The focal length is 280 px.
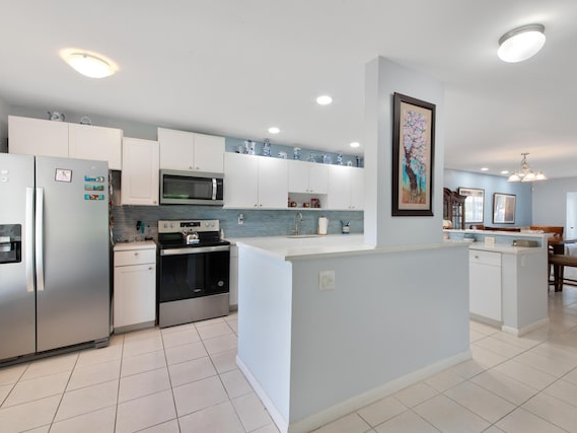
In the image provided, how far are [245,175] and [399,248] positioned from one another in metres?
2.58

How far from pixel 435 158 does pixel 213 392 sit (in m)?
2.55

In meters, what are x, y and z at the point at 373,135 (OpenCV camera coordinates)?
(0.63, -0.60, 2.06)

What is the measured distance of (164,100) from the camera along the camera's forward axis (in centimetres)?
289

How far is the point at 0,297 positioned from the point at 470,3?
3884 mm

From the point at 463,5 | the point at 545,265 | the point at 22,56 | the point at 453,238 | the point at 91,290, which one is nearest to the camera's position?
the point at 463,5

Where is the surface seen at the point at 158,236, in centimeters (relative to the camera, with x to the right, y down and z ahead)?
(-169, 26, 367)

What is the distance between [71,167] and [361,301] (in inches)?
108

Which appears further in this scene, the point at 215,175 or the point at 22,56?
the point at 215,175

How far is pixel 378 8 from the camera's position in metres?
1.55

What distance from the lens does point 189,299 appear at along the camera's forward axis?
3356 mm

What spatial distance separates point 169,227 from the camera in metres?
3.74

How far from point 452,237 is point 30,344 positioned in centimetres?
510

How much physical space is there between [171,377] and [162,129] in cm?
275

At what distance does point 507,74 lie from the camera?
223 centimetres

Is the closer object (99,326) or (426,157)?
(426,157)

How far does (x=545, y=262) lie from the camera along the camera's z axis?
3.26m

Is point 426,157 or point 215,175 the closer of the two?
point 426,157

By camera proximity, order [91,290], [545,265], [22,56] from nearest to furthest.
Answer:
[22,56] < [91,290] < [545,265]

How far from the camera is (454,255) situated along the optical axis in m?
2.35

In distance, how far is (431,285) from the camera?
7.30ft

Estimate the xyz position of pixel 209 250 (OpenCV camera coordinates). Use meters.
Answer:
(-0.97, 0.43, 3.45)

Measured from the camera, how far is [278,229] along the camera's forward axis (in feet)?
15.2
